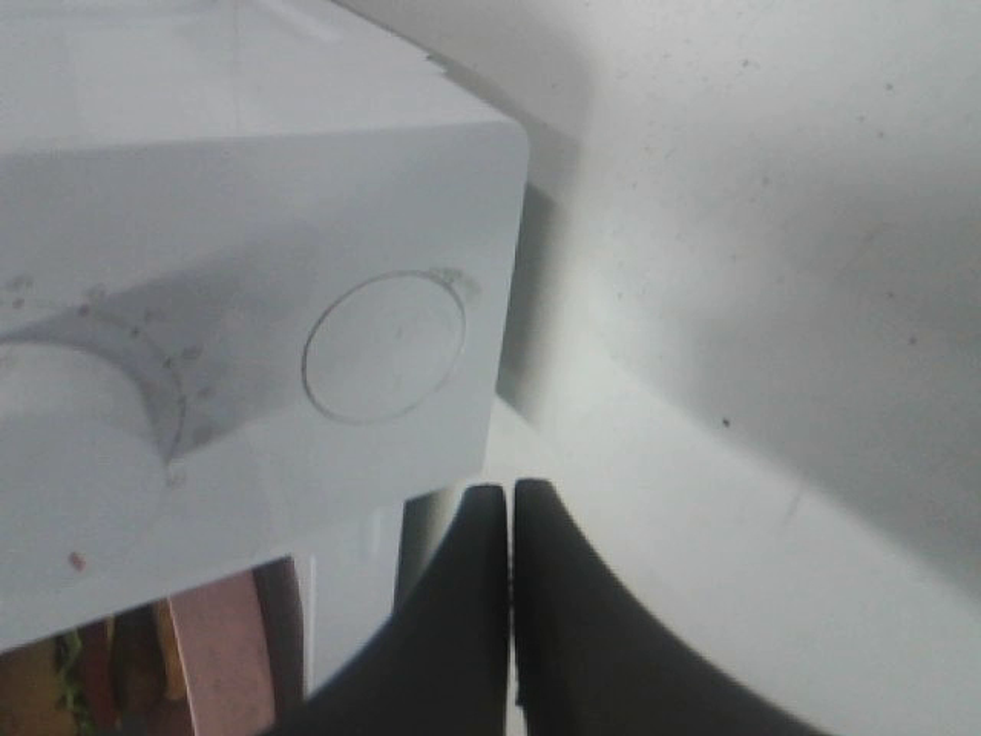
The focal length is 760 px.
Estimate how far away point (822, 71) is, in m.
0.11
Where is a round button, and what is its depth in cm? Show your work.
Pixel: (387, 345)
Opposite edges: (311, 400), (456, 294)
Span in pixels = √((456 - 311)² + (400 - 294)²) = 180 px
True span ≈ 3.4 cm
Distance from the camera = focal length · true span / span in pixels = 760 · 3.4 / 180 = 14.4 cm
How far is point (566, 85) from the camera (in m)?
0.16
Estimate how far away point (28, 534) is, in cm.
11.2
